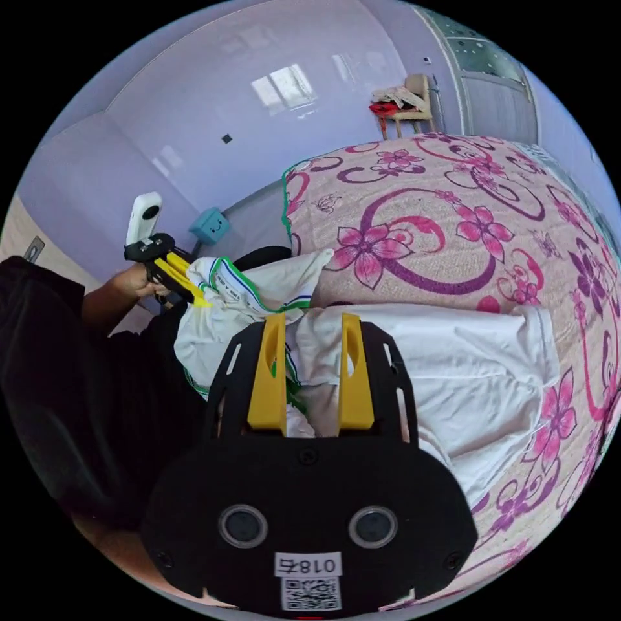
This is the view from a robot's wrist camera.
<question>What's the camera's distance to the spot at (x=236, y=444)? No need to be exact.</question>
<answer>46 millimetres</answer>
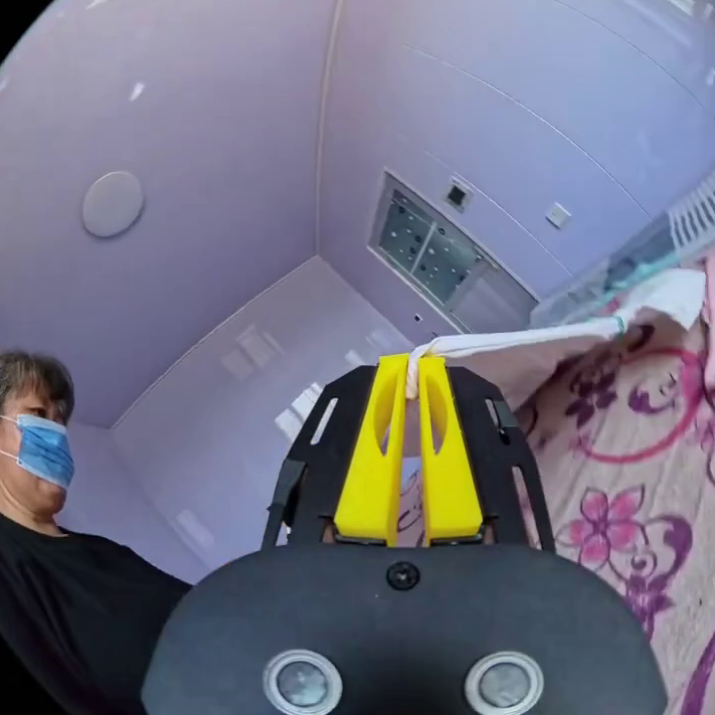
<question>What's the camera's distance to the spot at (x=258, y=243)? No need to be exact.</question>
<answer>2198 millimetres</answer>
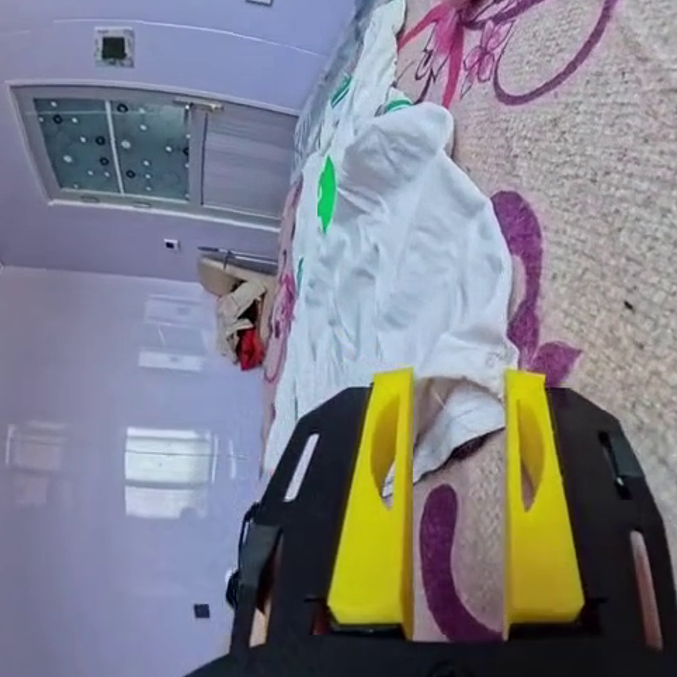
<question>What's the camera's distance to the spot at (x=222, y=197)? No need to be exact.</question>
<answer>1714 millimetres</answer>
